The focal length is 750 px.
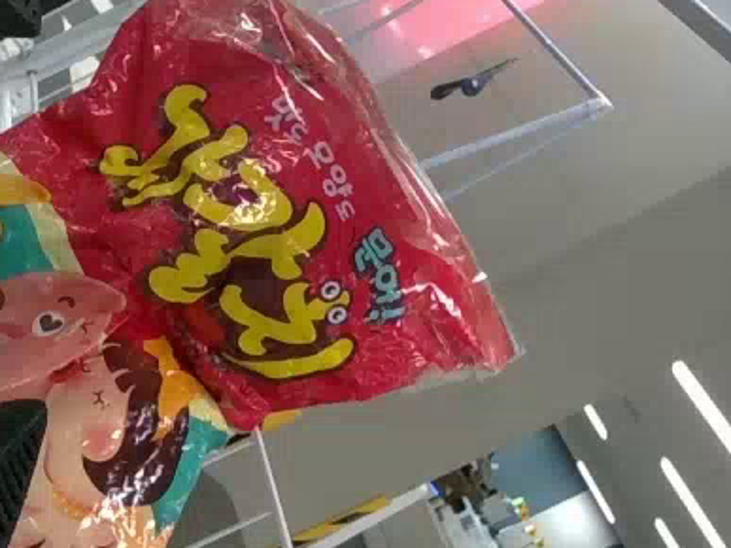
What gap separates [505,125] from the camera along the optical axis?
5.351 ft

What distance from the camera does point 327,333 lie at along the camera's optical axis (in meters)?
0.23

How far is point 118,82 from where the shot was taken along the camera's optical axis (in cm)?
23.5

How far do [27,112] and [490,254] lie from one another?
1105 millimetres

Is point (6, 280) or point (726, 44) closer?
point (6, 280)

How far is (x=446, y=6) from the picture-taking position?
6.409 ft

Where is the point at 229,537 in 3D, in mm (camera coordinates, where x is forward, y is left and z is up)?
(1022, 184, -354)

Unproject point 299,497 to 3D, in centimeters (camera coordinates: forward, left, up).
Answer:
(181.9, 16.0, -53.3)

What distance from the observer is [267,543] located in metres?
1.99

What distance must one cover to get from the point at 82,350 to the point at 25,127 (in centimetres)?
8.2

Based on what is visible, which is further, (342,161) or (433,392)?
(433,392)

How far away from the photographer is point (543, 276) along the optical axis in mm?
1461

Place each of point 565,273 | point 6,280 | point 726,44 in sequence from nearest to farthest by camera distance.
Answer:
1. point 6,280
2. point 726,44
3. point 565,273

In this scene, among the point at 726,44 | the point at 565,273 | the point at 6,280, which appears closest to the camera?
the point at 6,280

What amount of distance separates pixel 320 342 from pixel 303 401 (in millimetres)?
24

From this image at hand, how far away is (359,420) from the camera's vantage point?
64.33 inches

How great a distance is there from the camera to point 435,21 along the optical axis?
192.9cm

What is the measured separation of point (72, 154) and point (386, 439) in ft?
5.18

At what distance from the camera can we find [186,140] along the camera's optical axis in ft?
0.72

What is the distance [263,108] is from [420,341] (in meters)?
0.09

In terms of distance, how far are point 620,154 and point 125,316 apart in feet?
4.70

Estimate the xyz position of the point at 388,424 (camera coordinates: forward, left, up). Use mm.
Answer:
(1697, -49, -333)

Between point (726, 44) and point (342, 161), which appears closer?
point (342, 161)
